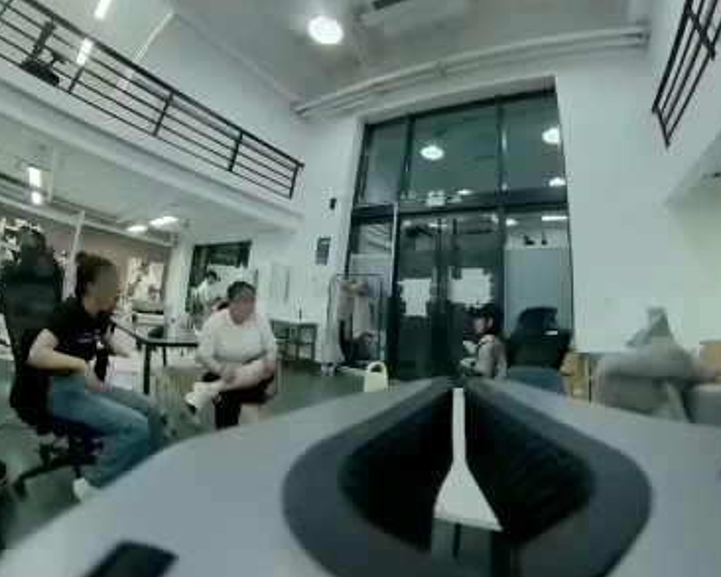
The photo places pixel (653,32) at a depth of 1.6 meters.
Comparing pixel (517,245) and pixel (345,111), the smaller distance from the camera belongs to pixel (517,245).
The range from the camera to pixel (658,0) is 1.2 meters.
